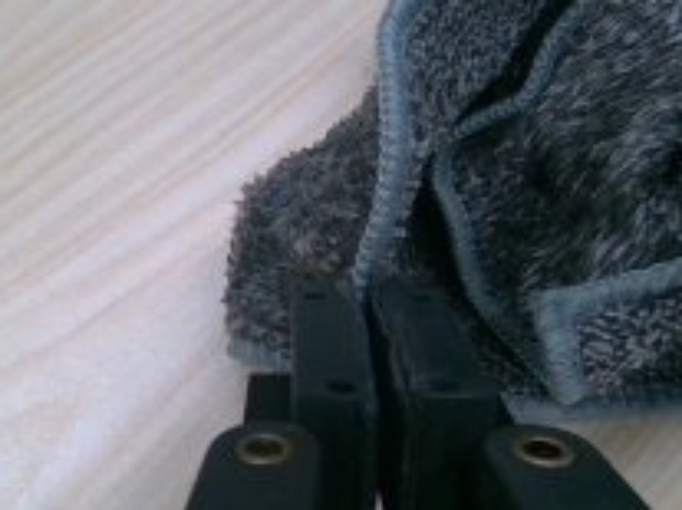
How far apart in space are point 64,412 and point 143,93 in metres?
0.09

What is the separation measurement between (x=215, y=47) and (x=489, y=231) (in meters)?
0.10

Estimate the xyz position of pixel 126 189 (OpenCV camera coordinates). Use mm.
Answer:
(-55, -17, 183)

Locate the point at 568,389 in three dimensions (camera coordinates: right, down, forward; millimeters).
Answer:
(42, 25, 133)

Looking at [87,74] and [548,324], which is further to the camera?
[87,74]

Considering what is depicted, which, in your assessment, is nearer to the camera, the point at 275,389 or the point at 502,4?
the point at 275,389

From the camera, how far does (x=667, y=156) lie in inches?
5.45

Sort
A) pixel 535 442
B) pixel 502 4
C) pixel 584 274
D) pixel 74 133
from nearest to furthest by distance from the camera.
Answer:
1. pixel 535 442
2. pixel 502 4
3. pixel 584 274
4. pixel 74 133

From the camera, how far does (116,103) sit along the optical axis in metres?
0.20

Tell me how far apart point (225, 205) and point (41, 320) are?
0.172 ft

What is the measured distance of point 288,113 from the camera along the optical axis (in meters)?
0.20

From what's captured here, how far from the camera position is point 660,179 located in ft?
0.45

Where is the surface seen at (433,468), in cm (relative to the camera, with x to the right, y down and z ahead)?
(1.0, 2.3, 7.7)

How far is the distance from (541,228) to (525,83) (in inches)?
1.19

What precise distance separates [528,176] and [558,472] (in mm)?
97

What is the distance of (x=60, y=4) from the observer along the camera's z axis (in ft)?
0.72

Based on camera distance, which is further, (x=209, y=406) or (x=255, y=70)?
(x=255, y=70)

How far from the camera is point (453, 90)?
0.12 meters

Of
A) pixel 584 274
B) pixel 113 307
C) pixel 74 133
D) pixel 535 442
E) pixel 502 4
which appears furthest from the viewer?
pixel 74 133

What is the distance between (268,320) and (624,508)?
0.10 m

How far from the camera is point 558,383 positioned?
133mm

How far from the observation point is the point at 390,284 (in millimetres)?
114

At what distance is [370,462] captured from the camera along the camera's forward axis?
0.260ft
